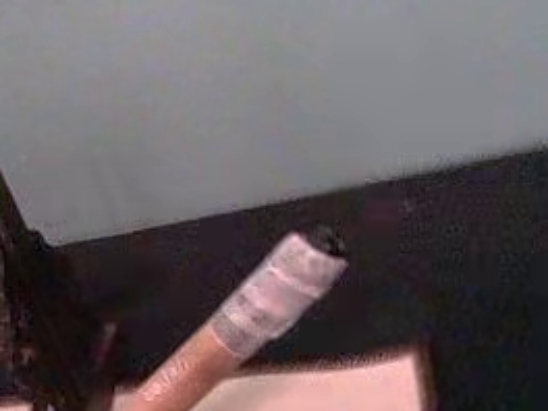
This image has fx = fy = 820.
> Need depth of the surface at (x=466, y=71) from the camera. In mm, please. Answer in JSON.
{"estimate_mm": 461}
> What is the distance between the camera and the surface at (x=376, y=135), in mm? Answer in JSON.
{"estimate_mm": 483}
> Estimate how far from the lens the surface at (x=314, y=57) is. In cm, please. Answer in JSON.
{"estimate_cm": 46.2}
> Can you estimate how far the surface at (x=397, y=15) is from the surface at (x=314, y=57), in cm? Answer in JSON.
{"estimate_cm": 4.7}
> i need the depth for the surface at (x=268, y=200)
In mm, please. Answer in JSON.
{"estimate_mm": 509}
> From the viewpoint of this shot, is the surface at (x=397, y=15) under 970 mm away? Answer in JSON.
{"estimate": true}
